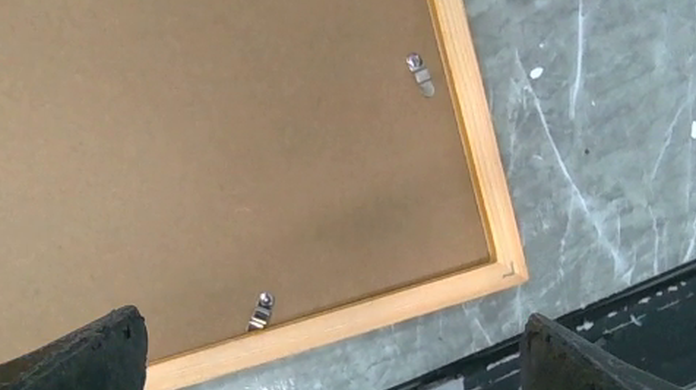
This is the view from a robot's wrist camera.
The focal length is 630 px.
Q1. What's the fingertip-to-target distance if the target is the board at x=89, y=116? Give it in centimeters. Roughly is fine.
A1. 20 cm

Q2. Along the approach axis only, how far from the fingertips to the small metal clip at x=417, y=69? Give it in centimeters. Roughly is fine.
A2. 20 cm

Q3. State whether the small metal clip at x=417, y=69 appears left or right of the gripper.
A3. right

